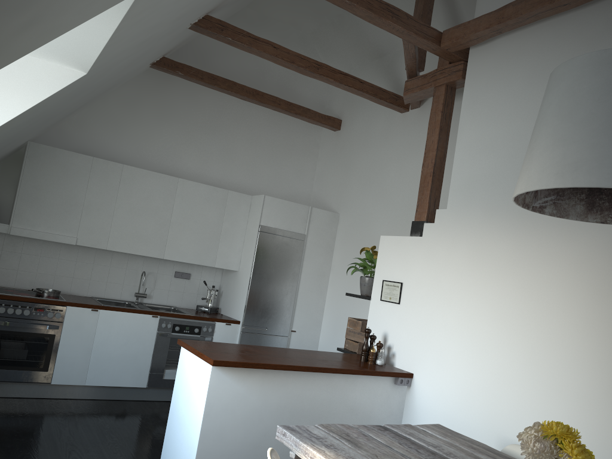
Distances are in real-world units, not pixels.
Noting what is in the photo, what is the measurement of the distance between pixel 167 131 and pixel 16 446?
145 inches

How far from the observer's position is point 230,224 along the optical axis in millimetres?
6145

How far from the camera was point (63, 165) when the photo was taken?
5.23 meters

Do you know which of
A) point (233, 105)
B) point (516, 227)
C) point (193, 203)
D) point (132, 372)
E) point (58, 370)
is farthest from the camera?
point (233, 105)

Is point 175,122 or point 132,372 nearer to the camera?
point 132,372

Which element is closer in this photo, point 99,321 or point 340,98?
point 99,321

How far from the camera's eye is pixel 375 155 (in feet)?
20.3

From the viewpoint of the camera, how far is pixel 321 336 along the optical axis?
21.1 feet

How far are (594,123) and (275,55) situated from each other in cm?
366

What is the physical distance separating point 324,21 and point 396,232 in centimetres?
301

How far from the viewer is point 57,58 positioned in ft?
10.7

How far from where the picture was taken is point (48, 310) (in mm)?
4917

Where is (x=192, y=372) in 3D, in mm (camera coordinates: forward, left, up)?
(3583, 766, -968)

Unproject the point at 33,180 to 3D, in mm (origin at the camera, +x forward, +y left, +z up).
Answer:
(5101, 2620, 469)

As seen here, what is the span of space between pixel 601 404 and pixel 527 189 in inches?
66.5

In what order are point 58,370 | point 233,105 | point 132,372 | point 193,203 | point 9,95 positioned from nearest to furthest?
point 9,95, point 58,370, point 132,372, point 193,203, point 233,105

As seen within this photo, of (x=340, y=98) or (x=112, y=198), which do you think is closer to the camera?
(x=112, y=198)

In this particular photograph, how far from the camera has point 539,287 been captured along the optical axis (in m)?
3.35

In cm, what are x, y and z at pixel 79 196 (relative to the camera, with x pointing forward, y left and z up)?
(531, 227, 33)

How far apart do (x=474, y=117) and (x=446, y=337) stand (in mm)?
1696

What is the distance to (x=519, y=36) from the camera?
12.7 feet

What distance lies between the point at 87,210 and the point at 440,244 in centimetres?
348

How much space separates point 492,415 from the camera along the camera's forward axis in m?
3.47
